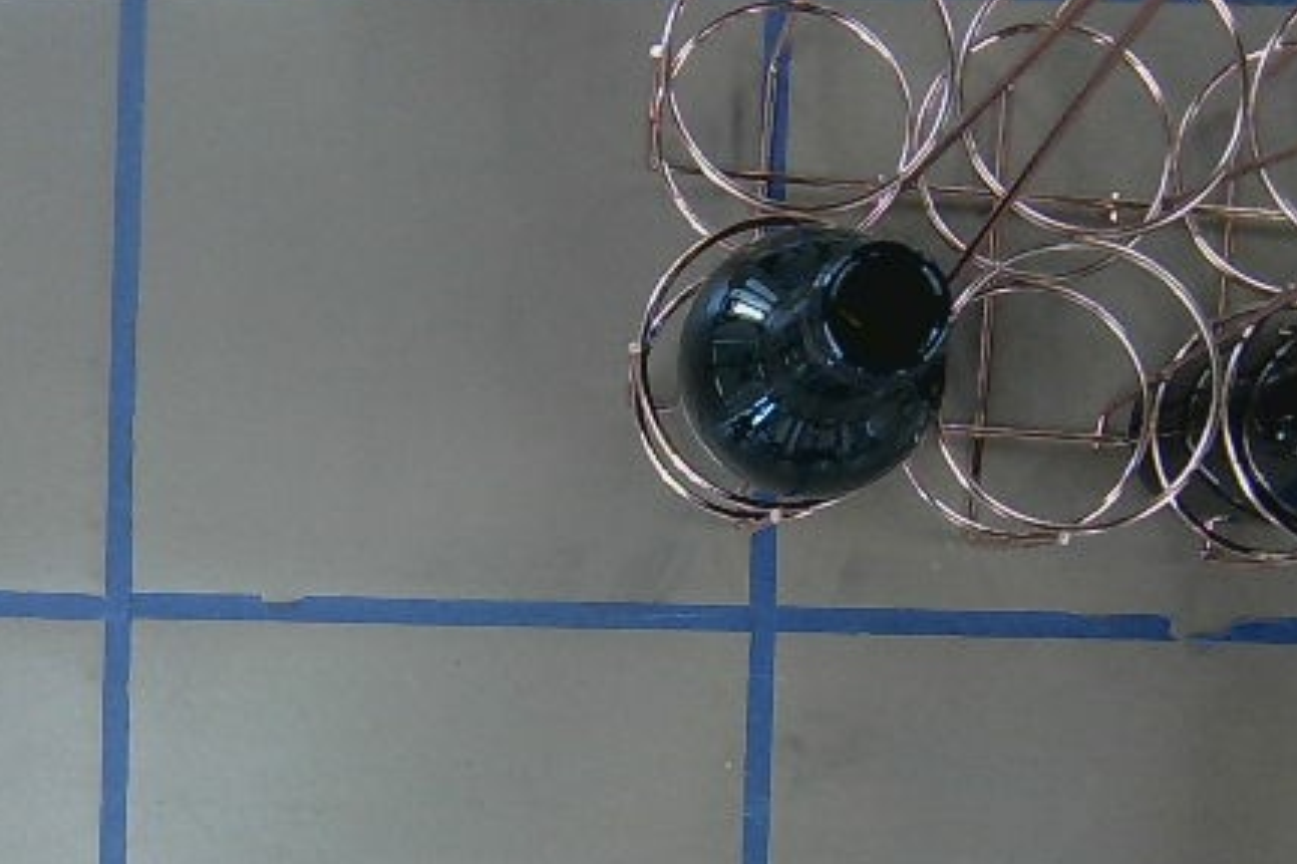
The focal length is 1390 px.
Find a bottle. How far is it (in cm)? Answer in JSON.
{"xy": [817, 332], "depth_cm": 27.4}
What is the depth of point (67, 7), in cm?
52.3
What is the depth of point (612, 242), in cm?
52.5
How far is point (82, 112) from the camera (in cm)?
52.4
